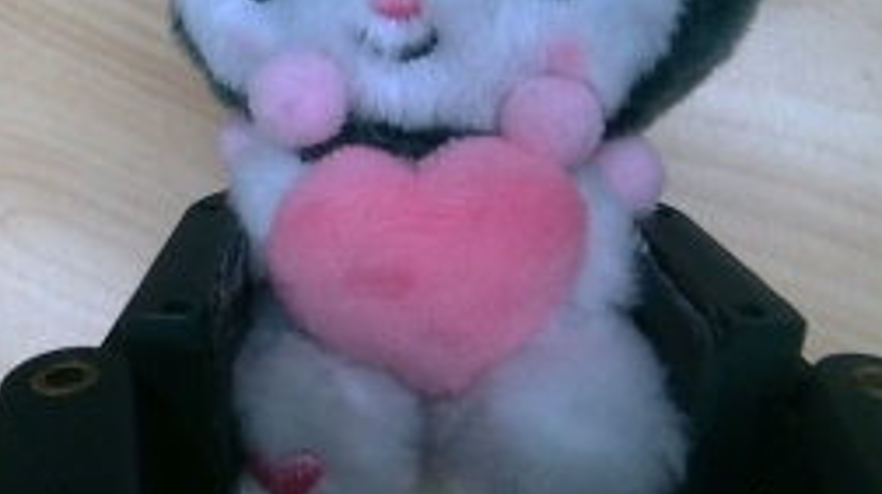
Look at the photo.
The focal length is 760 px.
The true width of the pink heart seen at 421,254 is three centimetres.
